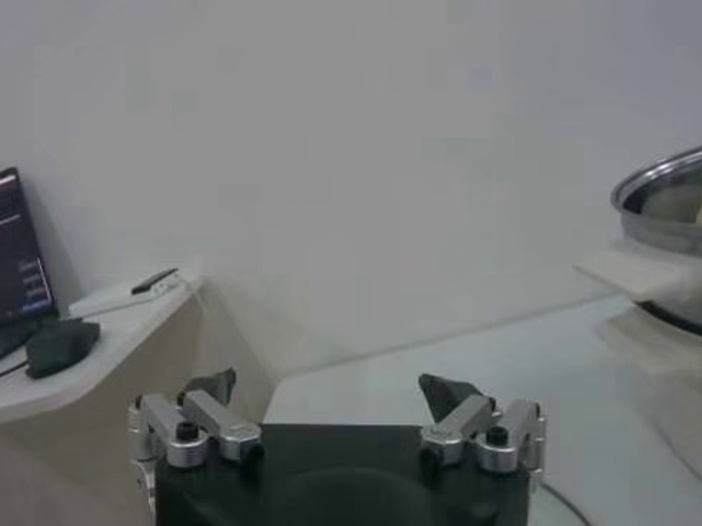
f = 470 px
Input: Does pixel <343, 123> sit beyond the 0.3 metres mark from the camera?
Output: yes
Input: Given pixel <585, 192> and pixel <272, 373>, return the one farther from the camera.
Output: pixel <272, 373>
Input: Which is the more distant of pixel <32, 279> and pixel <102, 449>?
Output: pixel <102, 449>
